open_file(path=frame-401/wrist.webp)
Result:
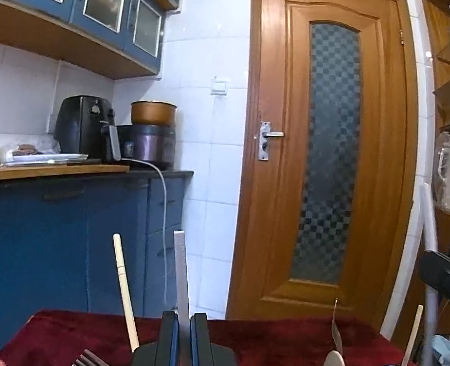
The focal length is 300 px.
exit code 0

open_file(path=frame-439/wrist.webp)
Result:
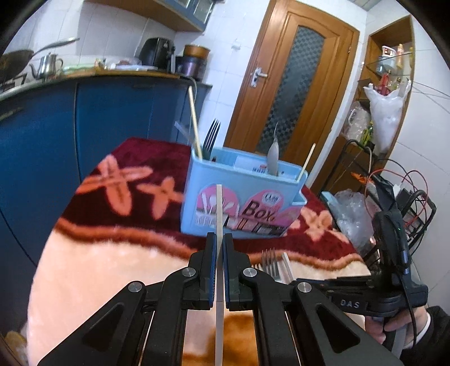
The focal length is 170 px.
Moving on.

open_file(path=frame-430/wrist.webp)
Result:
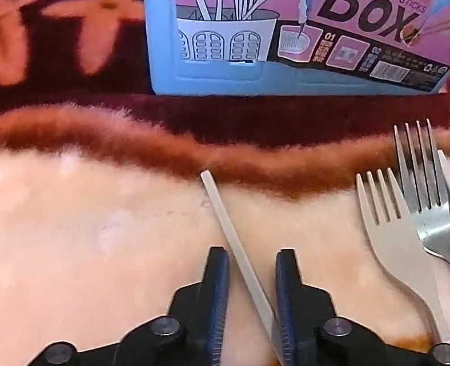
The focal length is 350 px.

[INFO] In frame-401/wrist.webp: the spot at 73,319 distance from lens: 35.7 centimetres.
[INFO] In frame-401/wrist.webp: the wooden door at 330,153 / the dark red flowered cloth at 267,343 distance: 112.5 centimetres.
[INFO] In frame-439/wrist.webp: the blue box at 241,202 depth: 22.1 centimetres.
